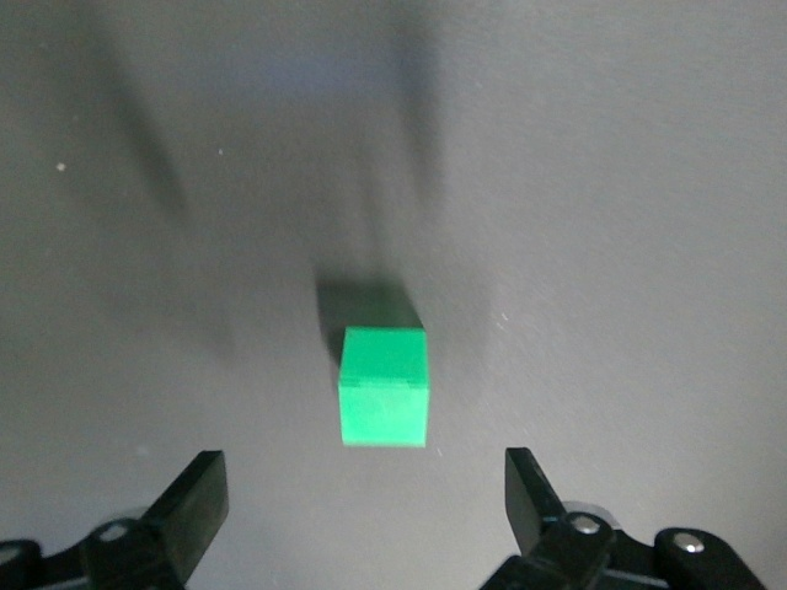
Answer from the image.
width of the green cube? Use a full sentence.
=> From the image, the width of the green cube is estimated at 34 mm.
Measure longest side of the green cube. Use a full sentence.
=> Measured along its longest side, the green cube is about 50 mm.
